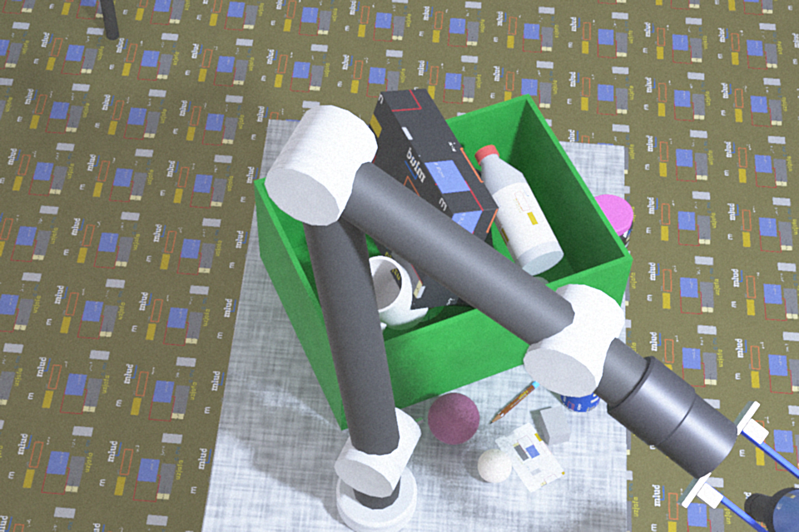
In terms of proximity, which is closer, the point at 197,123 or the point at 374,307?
the point at 374,307

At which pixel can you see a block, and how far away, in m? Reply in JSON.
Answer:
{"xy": [554, 426], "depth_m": 2.003}

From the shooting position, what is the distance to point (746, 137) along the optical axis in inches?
127.52

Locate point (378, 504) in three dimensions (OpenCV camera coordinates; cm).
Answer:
(-2.6, 29.2, 190.6)

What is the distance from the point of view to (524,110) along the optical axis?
2.147 m

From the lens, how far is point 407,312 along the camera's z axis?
1.963 meters

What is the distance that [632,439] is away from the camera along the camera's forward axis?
2823 mm

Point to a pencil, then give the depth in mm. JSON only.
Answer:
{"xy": [516, 401], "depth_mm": 2041}

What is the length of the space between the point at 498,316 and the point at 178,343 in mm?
1504

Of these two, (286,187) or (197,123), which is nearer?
(286,187)

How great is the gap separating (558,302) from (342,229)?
22.2 cm

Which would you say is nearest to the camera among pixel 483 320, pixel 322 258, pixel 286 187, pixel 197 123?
pixel 286 187

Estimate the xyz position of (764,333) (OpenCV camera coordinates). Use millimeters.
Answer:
(693, 129, 2961)

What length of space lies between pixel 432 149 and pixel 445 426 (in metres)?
0.349

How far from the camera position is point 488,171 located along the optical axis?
204.2 cm

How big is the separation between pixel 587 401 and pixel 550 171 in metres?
0.327

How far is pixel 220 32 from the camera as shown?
132.77 inches

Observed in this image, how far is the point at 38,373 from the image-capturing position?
9.418ft

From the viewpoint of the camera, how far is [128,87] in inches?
128.92
